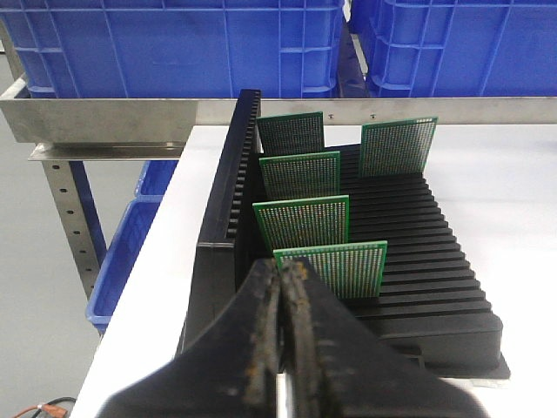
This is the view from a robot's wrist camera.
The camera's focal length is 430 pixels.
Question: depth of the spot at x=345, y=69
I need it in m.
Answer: Roughly 0.636 m

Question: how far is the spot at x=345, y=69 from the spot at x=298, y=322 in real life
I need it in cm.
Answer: Roughly 59.1 cm

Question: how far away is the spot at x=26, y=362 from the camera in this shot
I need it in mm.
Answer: Roughly 1132 mm

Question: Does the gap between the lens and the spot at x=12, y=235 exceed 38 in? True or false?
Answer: True

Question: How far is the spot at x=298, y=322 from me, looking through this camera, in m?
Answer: Roughly 0.091 m

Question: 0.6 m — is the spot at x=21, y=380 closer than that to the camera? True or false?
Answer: False

